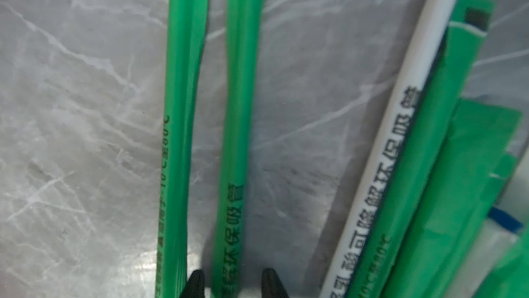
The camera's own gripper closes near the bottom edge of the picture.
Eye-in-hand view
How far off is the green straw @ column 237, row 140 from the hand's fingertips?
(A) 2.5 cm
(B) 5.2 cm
(B)

